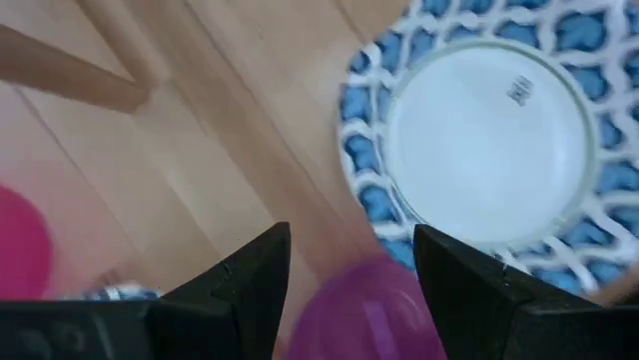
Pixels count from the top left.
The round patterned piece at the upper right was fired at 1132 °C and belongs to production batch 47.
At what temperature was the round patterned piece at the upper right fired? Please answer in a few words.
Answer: 1132 °C
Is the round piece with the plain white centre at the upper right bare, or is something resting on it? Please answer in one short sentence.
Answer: It is bare, with nothing resting on it.
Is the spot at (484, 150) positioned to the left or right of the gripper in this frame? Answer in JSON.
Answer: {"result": "right"}
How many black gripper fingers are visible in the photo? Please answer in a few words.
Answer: Two gripper fingers
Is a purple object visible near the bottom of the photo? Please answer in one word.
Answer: Yes
